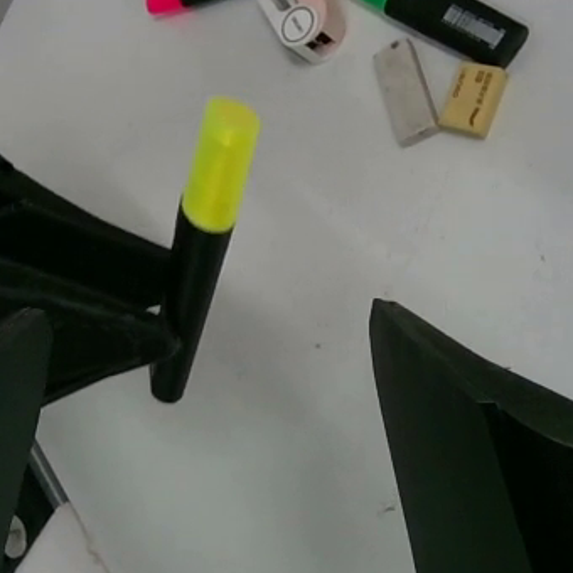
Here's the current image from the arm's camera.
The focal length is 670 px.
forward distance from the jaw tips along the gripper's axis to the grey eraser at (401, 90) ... 19.3 cm
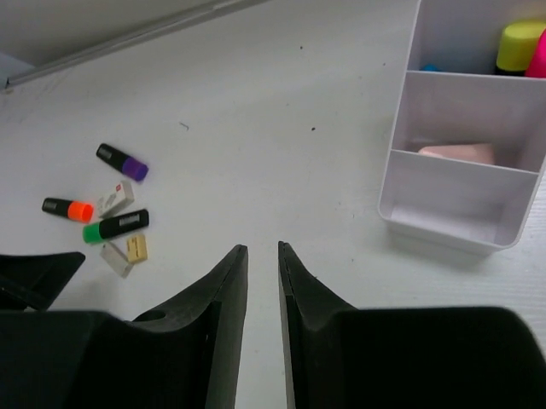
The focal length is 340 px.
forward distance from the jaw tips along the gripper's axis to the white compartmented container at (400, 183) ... 12.4 cm
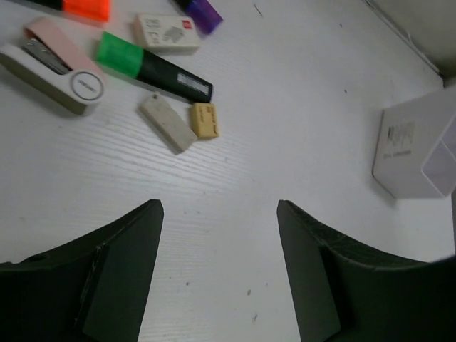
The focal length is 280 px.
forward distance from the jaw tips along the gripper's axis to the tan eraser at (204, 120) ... 12.2 cm
